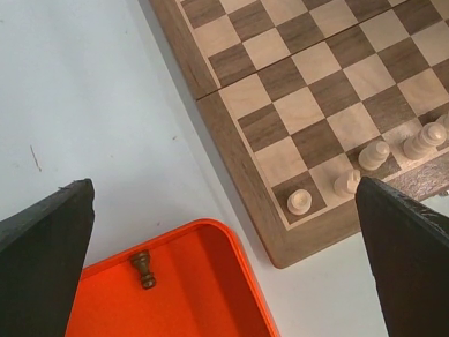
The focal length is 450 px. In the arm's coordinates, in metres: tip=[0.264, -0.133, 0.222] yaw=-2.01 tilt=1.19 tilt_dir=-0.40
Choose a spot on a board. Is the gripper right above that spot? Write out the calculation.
Board: pixel (316, 52)
Going straight down, the gripper lands at: (258, 230)
Offset right in the image ~ 0.051 m
Offset up in the image ~ 0.138 m
Image right, in the arm's axes = (cos(yaw), sin(yaw)) = (cos(-2.01), sin(-2.01)) = (-0.425, -0.905)
Image up, in the arm's axes = (-sin(yaw), cos(yaw)) = (0.905, -0.425)
Move = offset right * image right + offset up * image up = 0.051 * (-0.425, -0.905) + 0.138 * (0.905, -0.425) = (0.103, -0.105) m
Goal = tip + move = (0.264, -0.133) + (0.103, -0.105) = (0.367, -0.238) m
Length of the move = sqrt(0.103**2 + (-0.105)**2) = 0.147 m
Lined up (within 0.02 m)? 0.147 >= 0.02, so no
